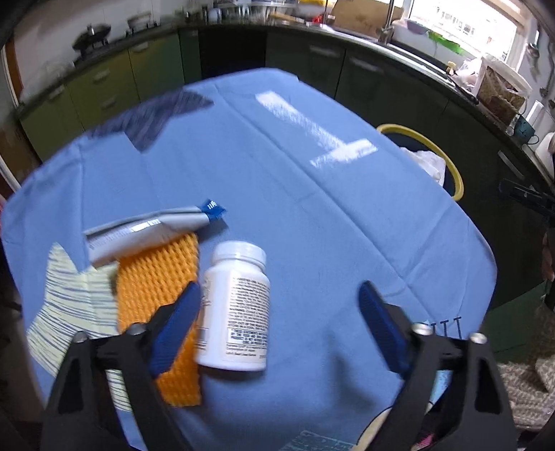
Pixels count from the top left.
Distance from camera to the squeezed tube at column 152, row 230: does it exceed 20 cm?
(A) No
(B) Yes
Answer: (A) No
Does the camera see the blue tablecloth at column 299, row 207 from a shorter distance than the surface at column 333, row 357?
(A) No
(B) Yes
Answer: (A) No
quick check: the white pill bottle at column 236, row 307 or the bin at column 453, row 172 closer to cam?
(A) the bin
(B) the white pill bottle
Answer: (B) the white pill bottle
Tell me the distance from the viewpoint to the surface at column 371, row 271.
(A) 18.4 cm
(B) 12.1 cm
Answer: (A) 18.4 cm
Give me the range from the camera to the surface at column 453, row 230.
(A) 21.9 cm
(B) 10.8 cm
(C) 5.3 cm
(D) 44.6 cm
Answer: (A) 21.9 cm
depth of the surface at column 216, row 238
(A) 19.2 cm
(B) 33.5 cm
Answer: (A) 19.2 cm
I need to know: is the surface at column 226, row 173 nearer the camera than the surface at column 257, row 404 is?
(A) No
(B) Yes
Answer: (A) No
